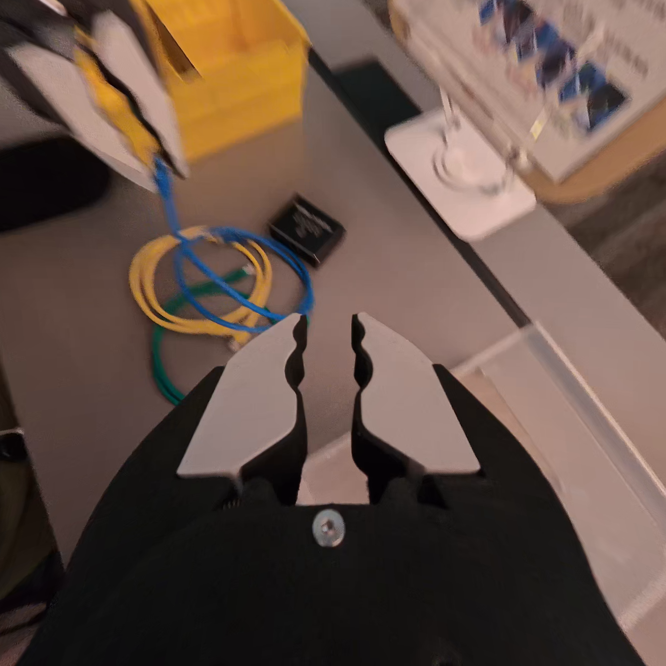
**Question:** If I drew a straight line from the switch located at (306, 234) to the yellow bin located at (234, 90), how long would it be? Roughly is fine.
**Answer:** About 8 inches.

**Question:** Point (402, 304) is how far from the camera? Roughly is fine.
**Answer:** About 15 inches.

**Question:** Could you estimate how far the yellow bin located at (234, 90) is from the camera? Roughly is fine.
**Answer:** About 14 inches.

**Question:** Report the depth value at the switch located at (306, 234). Roughly is fine.
**Answer:** About 14 inches.

**Question:** Which one is deeper in the image, point (161, 327) or point (411, 468)?
**Answer:** Point (161, 327).

**Question:** Quick one: depth of point (609, 236)? Roughly is fine.
**Answer:** About 54 inches.

